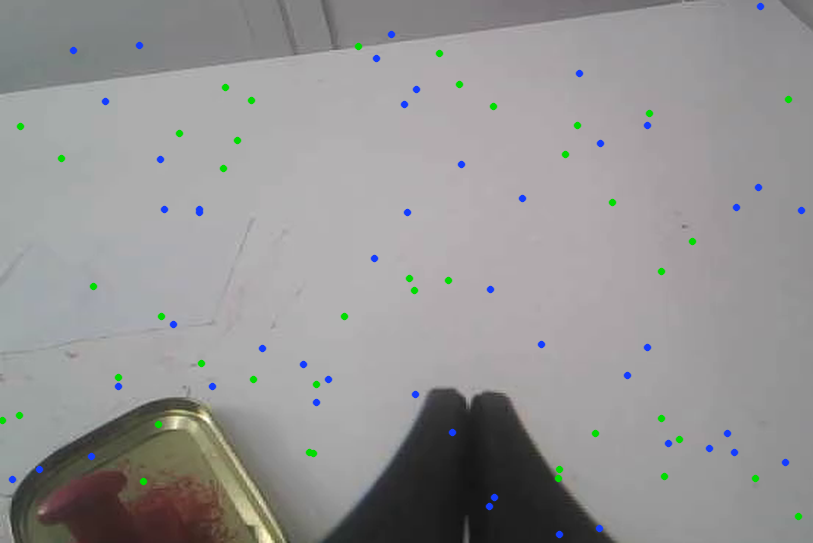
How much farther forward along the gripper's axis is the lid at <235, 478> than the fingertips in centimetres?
15.8 centimetres
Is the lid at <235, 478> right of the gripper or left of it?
left
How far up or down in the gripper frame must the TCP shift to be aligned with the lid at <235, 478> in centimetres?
down 13.0 centimetres
